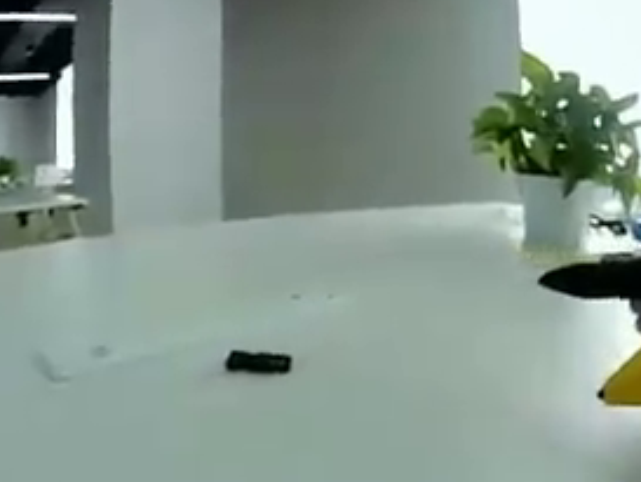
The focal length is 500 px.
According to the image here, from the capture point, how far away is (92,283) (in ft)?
1.742

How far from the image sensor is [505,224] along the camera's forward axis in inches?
44.11

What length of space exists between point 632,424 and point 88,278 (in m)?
0.563

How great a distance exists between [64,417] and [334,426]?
150 millimetres

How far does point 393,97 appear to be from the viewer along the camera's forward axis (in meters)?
2.802

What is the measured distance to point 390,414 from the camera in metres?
0.261

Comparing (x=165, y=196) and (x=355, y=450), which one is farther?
(x=165, y=196)

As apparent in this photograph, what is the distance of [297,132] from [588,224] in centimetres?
263.6

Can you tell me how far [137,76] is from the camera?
7.947 ft

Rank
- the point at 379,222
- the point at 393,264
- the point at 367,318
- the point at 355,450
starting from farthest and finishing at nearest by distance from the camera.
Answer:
the point at 379,222 → the point at 393,264 → the point at 367,318 → the point at 355,450

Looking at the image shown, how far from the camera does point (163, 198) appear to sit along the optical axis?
266.1 cm

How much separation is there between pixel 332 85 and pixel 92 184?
1581 millimetres

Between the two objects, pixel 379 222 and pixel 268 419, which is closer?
pixel 268 419

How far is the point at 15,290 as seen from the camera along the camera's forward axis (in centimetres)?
49.0

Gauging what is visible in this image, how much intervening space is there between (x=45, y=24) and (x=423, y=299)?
5.629 metres

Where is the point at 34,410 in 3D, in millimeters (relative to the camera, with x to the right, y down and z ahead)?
(-164, 95, 240)

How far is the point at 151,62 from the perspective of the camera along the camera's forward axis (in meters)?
2.459

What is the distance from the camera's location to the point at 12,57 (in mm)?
4843

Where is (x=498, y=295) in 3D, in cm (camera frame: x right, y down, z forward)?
(19.5, 5.5, 51.6)

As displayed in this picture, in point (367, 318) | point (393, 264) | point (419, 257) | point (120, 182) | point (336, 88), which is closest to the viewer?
point (367, 318)

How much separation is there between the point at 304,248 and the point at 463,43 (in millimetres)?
2165

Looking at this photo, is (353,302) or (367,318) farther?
(353,302)

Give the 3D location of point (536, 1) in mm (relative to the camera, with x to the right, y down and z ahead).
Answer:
(1137, -1255, 2203)
